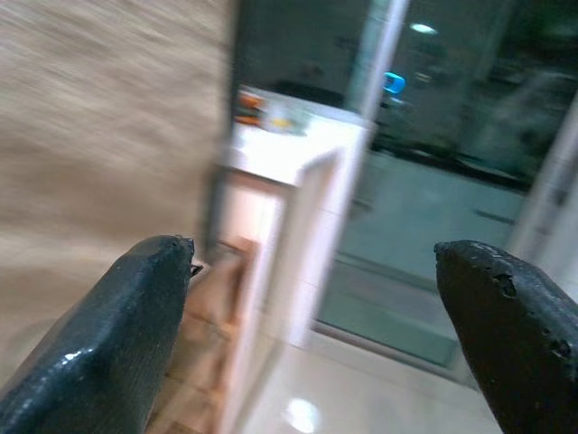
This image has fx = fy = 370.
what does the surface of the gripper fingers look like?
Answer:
they look dark, shiny and a bit wrinkled.
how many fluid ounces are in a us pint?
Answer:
16 fluid ounces
Is the spot at pixel (529, 398) less than 3 cm out from the lens?
Answer:
No.
closest to cam between the spot at pixel (453, 316) and the spot at pixel (2, 101)? Answer in a sentence.
Answer:
Of the two, the spot at pixel (453, 316) and the spot at pixel (2, 101), the one nearest the camera is the spot at pixel (453, 316).
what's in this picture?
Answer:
a blurry, tilted indoor view with two dark gripper fingers in front, a brown surface on the left, a white counter in the middle and big glass panels on the right.
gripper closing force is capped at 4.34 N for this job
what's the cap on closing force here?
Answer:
4.34 N
What depth does the camera see the point near (289, 182) at? Report lengths in centimeters. A rough figure will do. Answer in a sentence.
Answer:
The camera is separated from the point near (289, 182) by 63 cm.
